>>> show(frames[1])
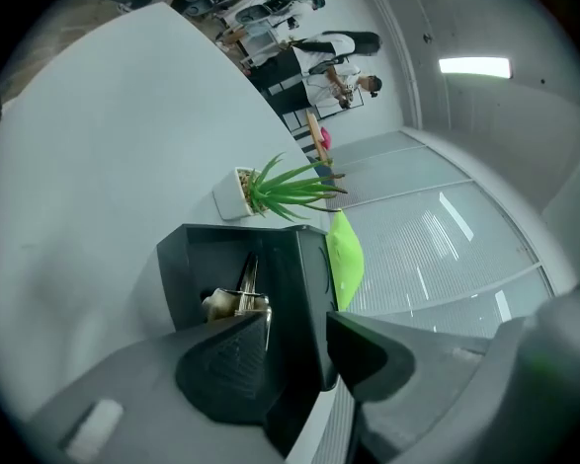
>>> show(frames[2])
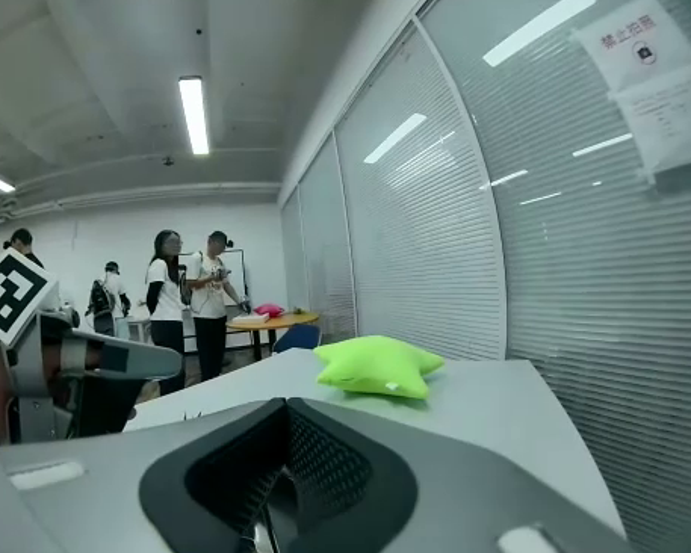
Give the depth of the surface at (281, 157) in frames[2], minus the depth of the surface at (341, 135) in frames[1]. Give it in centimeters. 48 cm
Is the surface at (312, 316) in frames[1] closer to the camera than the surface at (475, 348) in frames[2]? yes
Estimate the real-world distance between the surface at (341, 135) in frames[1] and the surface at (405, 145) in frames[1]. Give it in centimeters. about 123 cm
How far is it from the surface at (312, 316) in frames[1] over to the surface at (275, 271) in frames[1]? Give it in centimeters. about 7 cm
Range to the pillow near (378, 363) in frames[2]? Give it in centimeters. about 54 cm
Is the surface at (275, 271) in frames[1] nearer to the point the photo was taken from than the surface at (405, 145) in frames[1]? yes
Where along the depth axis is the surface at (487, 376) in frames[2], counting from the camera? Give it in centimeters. about 60 cm
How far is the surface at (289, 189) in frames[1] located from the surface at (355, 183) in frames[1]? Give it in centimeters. about 178 cm
